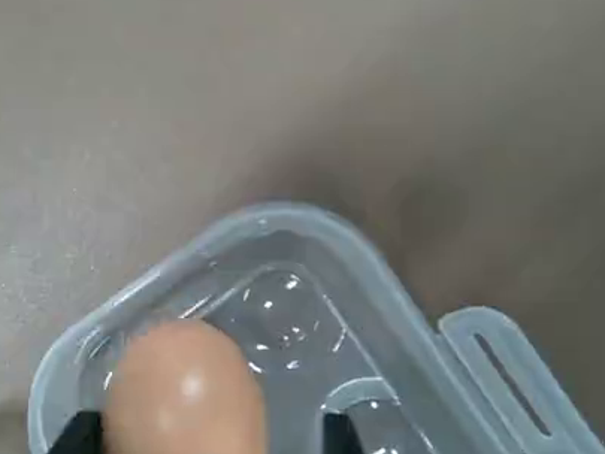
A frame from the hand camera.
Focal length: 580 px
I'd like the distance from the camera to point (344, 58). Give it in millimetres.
174 mm
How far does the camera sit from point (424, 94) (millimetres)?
176 mm
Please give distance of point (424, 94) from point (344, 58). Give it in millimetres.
26 mm
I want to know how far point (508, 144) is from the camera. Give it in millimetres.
178 mm
